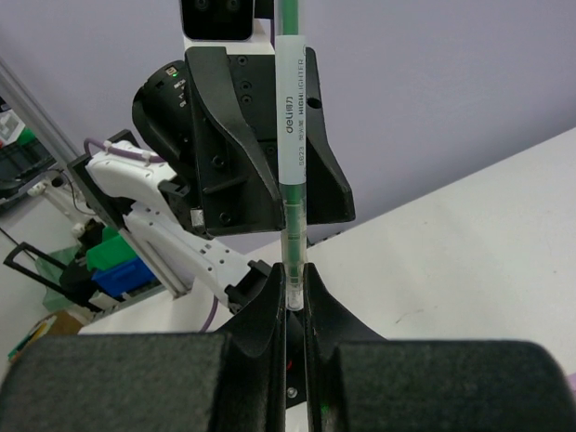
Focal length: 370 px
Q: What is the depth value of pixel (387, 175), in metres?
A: Close to 0.738m.
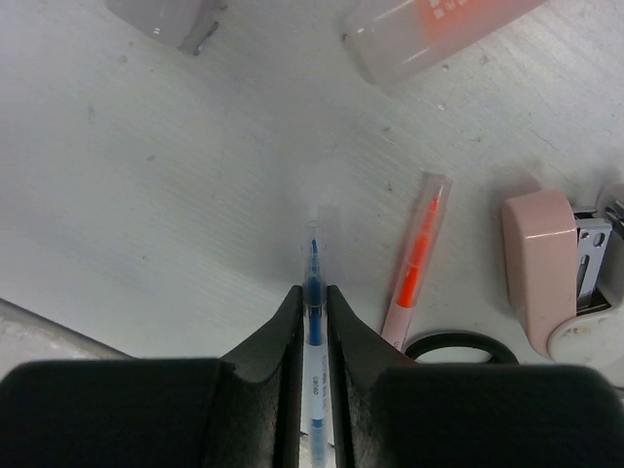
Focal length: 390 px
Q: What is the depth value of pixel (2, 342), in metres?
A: Close to 0.178m.
